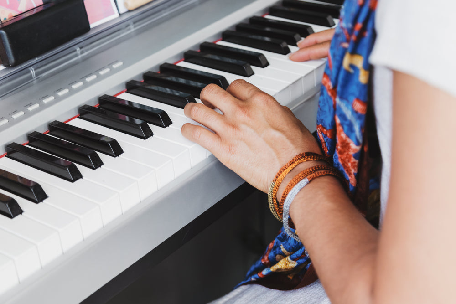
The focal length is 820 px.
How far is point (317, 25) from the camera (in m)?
1.122
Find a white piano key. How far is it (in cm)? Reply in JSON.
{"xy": [147, 143], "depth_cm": 87.6}
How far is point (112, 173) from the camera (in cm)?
83.3
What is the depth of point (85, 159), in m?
0.851
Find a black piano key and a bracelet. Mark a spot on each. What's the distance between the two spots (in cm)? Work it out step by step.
Black piano key: at (44, 162), depth ≈ 85.3 cm
Bracelet: at (291, 198), depth ≈ 80.3 cm
Difference across the image ≈ 25.7 cm
Depth difference = 85.3 - 80.3 = 5.0 cm
Distance = sqrt(difference across the image^2 + depth difference^2) = sqrt(25.7^2 + 5.0^2) = 26.2 cm
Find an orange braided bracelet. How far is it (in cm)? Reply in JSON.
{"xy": [285, 172], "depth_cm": 82.2}
